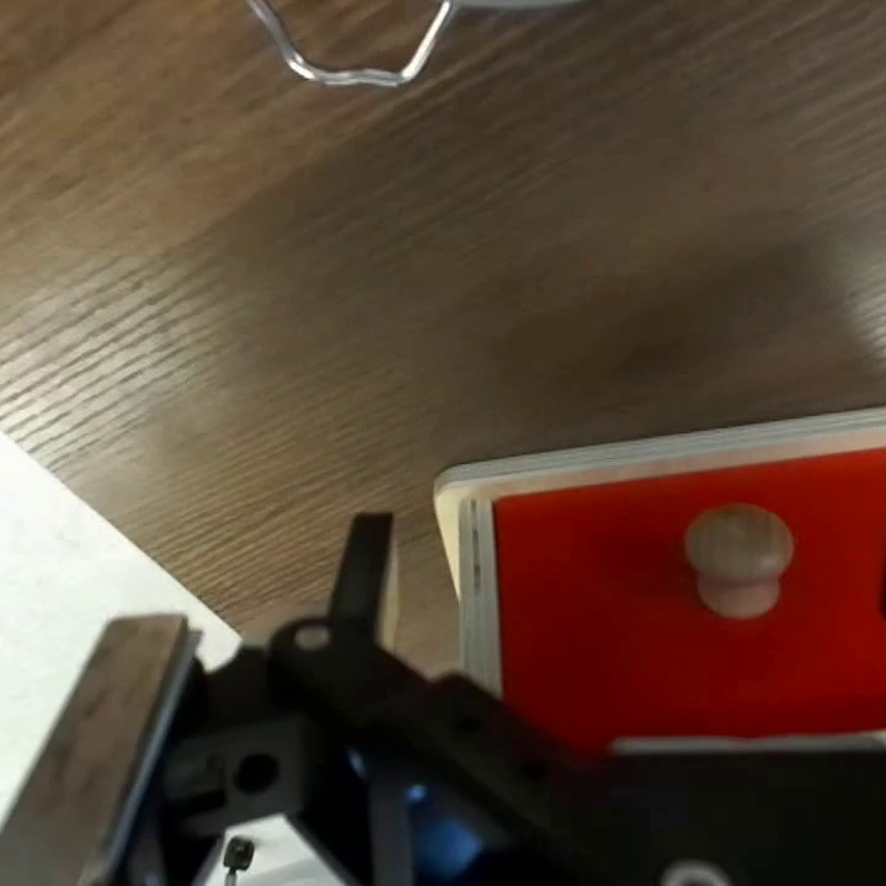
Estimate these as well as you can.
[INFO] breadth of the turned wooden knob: 21mm
